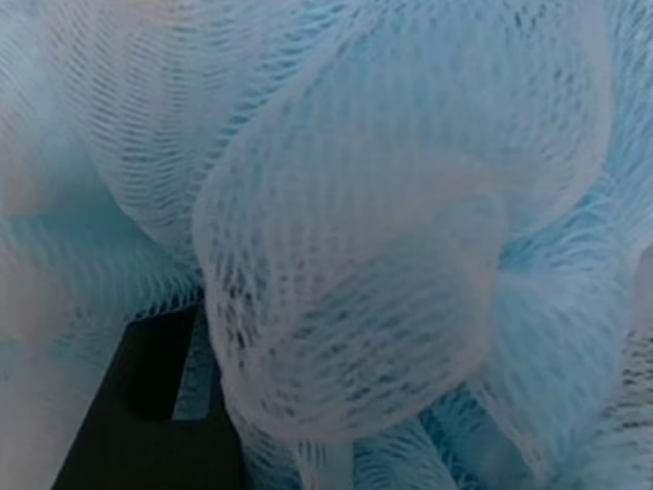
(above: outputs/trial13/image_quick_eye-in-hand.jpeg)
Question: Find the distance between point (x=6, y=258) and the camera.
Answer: 92 mm

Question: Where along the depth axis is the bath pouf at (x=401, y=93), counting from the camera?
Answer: 72 mm

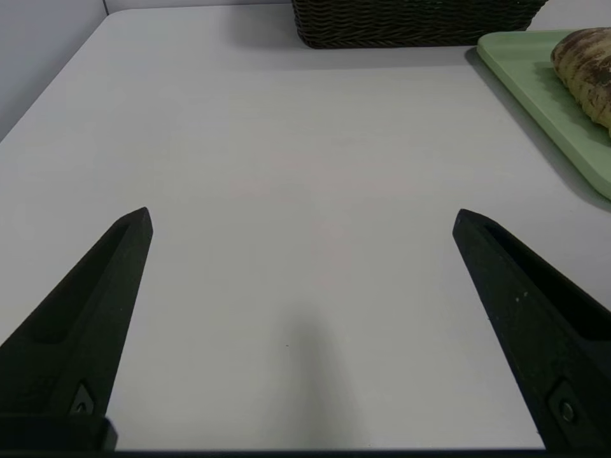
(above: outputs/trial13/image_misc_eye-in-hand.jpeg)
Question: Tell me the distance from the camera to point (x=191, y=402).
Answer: 170 mm

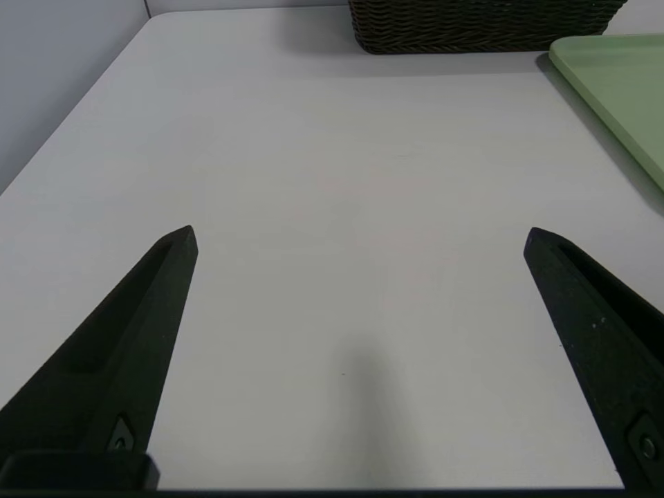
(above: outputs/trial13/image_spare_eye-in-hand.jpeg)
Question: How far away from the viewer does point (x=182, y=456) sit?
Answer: 169 mm

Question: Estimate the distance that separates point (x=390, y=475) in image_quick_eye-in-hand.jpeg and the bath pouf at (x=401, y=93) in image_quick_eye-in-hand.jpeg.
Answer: 35 mm

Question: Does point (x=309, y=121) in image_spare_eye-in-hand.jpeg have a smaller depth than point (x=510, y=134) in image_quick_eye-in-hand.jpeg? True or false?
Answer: false

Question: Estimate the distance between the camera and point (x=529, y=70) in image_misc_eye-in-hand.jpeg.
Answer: 400 mm

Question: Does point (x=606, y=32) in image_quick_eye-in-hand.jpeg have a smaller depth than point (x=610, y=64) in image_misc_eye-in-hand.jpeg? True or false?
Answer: true

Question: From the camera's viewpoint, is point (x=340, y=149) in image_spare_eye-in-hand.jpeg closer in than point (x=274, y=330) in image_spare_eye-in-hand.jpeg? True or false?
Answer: false

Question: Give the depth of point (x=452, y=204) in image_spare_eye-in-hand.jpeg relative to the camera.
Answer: 272 mm

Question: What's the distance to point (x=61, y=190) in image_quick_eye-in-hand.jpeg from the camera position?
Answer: 86 mm

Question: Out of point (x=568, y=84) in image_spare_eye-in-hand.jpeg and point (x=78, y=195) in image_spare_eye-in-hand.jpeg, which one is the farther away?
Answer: point (x=568, y=84) in image_spare_eye-in-hand.jpeg

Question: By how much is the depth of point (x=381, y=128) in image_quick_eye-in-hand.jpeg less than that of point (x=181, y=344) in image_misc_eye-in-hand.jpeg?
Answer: 118 mm

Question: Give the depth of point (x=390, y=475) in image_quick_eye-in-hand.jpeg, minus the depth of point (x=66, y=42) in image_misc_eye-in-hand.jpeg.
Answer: -354 mm

